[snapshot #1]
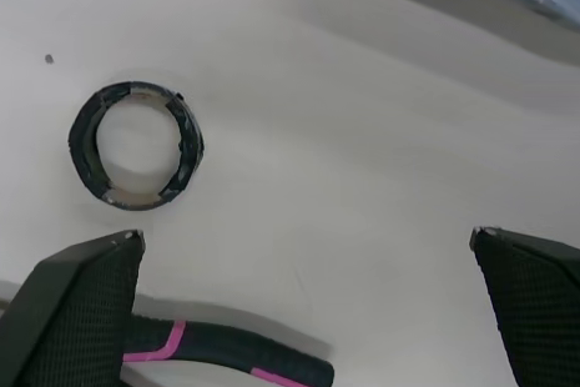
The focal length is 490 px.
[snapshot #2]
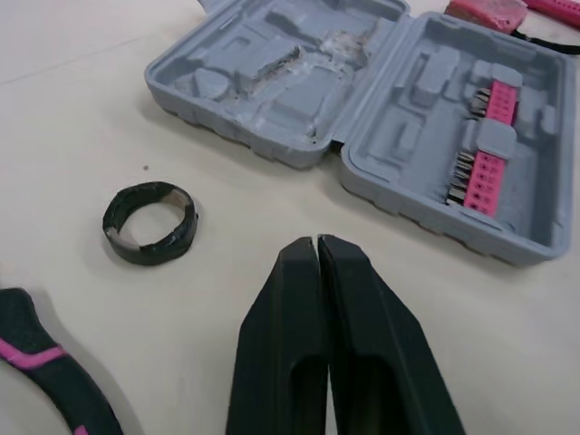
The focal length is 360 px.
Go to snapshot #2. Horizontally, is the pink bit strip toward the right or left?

left

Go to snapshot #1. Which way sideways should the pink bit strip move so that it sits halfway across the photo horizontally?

right

